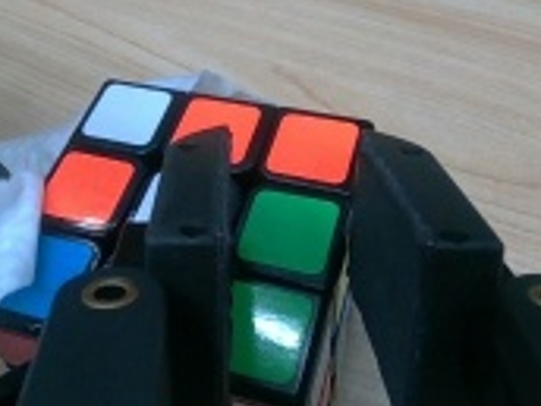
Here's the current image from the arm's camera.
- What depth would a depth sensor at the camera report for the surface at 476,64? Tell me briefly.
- The depth is 21.3 centimeters.
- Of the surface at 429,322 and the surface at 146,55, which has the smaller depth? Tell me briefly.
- Looks like the surface at 429,322.
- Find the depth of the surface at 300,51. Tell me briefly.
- 22.2 centimeters from the camera.
